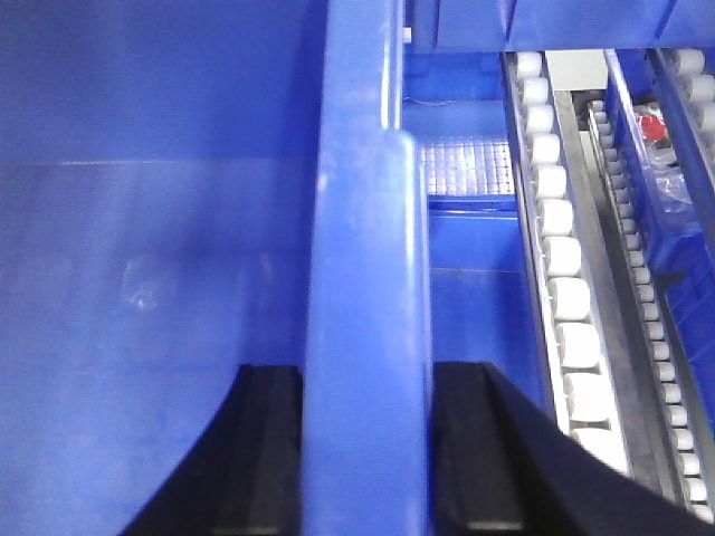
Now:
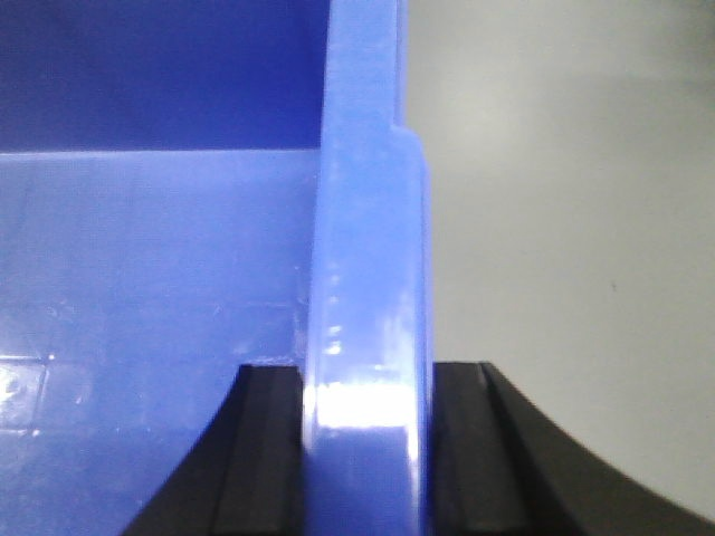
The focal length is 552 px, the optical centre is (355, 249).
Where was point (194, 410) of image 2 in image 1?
[186, 416]
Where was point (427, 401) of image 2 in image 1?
moved
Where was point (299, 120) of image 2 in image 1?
[294, 122]
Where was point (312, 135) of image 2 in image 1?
[307, 138]
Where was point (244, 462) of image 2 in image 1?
on the gripper
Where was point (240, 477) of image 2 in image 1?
on the gripper
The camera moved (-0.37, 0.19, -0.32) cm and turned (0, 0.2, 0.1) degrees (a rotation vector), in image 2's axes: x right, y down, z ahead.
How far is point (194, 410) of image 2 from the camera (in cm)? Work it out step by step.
In image 1: (186, 416)
Lens distortion: small
With the camera's turn undone = (186, 416) rotated by (0, -0.2, -0.1) degrees = (184, 416)
Parallax in x = 184 - 194 = -10 px
Pixels from centre = 184 - 355 = -171 px
Depth = (focal length · move right - pixels from centre · move ahead) / parallax = (552 · (-0.37) - (-171) · (-0.32)) / (-10) = (-204.24 - 54.72) / (-10) = -258.96 / (-10) = 25.9 cm
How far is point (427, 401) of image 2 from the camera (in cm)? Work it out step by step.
In image 1: it moved, so can't triangulate
Estimated depth ≈ 9.6 cm
